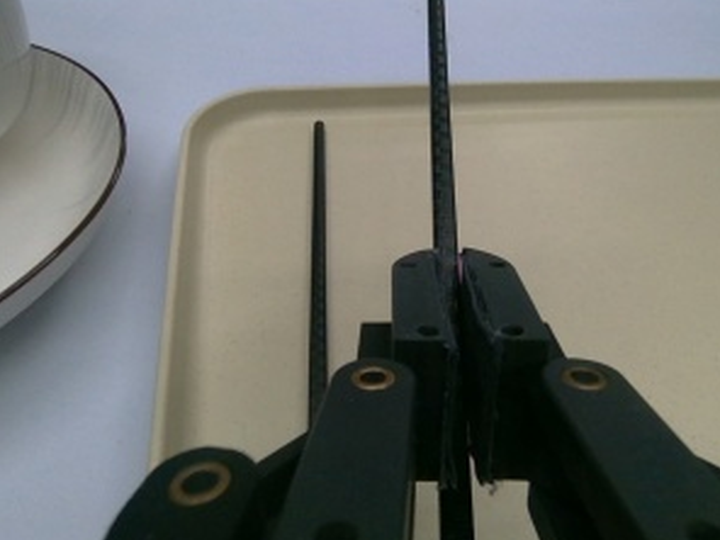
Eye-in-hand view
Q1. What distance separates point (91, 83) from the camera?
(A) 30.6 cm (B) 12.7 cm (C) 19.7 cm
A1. (C) 19.7 cm

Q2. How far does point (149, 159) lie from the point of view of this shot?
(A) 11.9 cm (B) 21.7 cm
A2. (B) 21.7 cm

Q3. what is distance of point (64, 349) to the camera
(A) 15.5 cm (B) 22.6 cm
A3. (A) 15.5 cm

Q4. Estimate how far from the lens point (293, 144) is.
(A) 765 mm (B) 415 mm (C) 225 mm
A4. (C) 225 mm

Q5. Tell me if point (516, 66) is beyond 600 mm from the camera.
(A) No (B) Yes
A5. (A) No

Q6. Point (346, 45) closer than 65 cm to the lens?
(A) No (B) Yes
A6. (B) Yes

